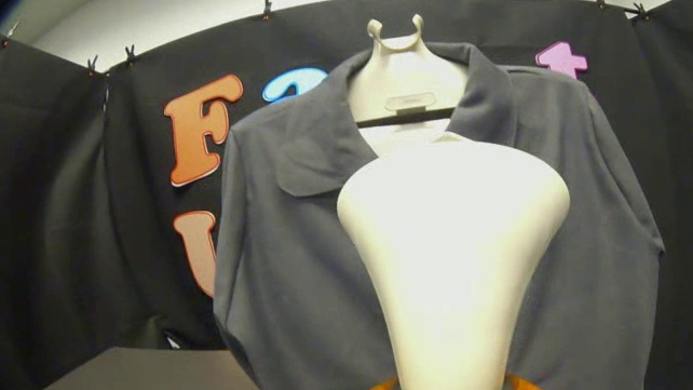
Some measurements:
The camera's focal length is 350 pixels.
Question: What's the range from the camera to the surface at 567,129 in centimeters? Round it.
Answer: 31 cm

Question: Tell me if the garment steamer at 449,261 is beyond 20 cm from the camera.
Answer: no

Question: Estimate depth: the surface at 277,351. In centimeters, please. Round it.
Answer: 30 cm

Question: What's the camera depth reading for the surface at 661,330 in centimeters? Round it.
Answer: 82 cm

